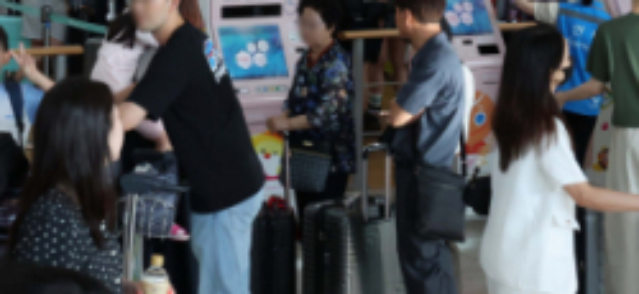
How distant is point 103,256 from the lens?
374 centimetres

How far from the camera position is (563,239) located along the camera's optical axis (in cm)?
442

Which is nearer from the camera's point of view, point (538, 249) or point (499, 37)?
point (538, 249)

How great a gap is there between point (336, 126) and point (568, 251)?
188cm

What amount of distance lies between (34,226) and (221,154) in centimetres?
107

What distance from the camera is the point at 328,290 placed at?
18.5 ft

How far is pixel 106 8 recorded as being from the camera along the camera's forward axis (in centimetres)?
999

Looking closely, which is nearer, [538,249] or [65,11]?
[538,249]

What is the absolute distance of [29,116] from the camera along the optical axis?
17.8ft

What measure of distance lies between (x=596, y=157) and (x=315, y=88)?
1337mm

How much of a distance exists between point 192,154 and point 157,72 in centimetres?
31

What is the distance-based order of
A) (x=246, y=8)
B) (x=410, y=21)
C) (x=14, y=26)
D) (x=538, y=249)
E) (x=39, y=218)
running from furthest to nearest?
1. (x=14, y=26)
2. (x=246, y=8)
3. (x=410, y=21)
4. (x=538, y=249)
5. (x=39, y=218)

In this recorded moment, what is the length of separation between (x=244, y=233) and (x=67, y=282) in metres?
2.80

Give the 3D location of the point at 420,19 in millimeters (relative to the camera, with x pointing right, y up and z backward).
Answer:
(364, 463, -5252)

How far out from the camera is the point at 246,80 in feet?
23.3

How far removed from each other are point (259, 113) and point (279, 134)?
17cm

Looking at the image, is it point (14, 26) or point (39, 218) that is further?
point (14, 26)

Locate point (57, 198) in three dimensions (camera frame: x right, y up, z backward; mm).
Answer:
(-673, -133, -3672)

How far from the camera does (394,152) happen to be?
5262 mm

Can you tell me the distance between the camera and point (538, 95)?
4.40 meters

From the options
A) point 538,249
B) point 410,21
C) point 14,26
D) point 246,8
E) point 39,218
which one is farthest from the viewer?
point 14,26

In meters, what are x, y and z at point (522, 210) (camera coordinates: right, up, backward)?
(0.61, -0.19, -4.44)

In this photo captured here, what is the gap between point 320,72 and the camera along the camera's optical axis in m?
6.14
